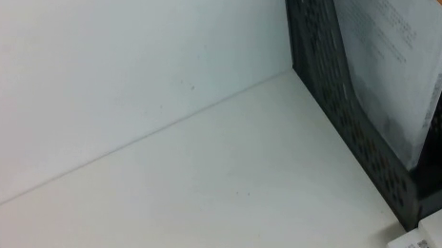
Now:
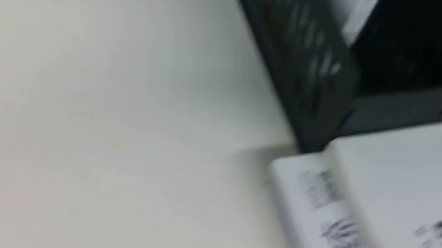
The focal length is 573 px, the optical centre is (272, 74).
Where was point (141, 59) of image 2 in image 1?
[286, 192]
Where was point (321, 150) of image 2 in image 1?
[416, 227]
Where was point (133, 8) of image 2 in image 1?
[271, 157]
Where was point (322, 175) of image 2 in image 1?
[421, 243]
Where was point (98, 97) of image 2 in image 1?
[270, 228]
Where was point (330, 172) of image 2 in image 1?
[425, 240]
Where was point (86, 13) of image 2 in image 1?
[245, 172]
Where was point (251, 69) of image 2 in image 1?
[356, 174]
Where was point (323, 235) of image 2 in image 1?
out of view
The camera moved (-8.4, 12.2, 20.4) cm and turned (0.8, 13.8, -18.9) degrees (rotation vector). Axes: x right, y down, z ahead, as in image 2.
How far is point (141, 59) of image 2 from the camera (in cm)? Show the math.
Same point in image 1: (286, 192)
Lens distortion: small
Corrected for the turn = (286, 192) rotated by (-0.8, -13.8, 18.9) degrees = (106, 179)
Disparity in y = 179 - 59 = 120 px
Pixels from centre = 179 - 74 = 105 px
Depth = (focal length × move down - pixels from centre × move ahead) / disparity = (573 × 12.2 - 105 × 20.4) / 120 = (6990.6 - 2142) / 120 = 4848.6 / 120 = 40.4 cm
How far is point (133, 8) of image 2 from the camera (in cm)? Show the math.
Same point in image 1: (271, 157)
Lens distortion: small
Corrected for the turn = (271, 157) rotated by (-0.8, -13.8, 18.9) degrees = (103, 140)
Disparity in y = 140 - 8 = 132 px
Pixels from centre = 140 - 74 = 66 px
Depth = (focal length × move down - pixels from centre × move ahead) / disparity = (573 × 12.2 - 66 × 20.4) / 132 = (6990.6 - 1346.4) / 132 = 5644.2 / 132 = 42.8 cm
